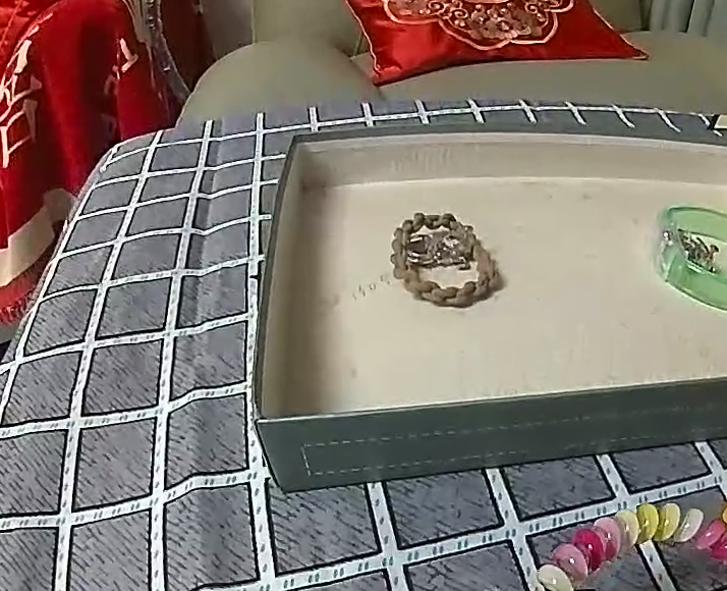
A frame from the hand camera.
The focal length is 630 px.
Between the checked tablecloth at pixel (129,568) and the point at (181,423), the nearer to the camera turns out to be the checked tablecloth at pixel (129,568).
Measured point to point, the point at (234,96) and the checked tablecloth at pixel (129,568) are 60.2 centimetres apart.
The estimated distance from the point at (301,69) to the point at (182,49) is 59.4 centimetres.
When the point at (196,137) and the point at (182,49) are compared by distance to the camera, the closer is the point at (196,137).
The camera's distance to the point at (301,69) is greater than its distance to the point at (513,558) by 58.5 centimetres.
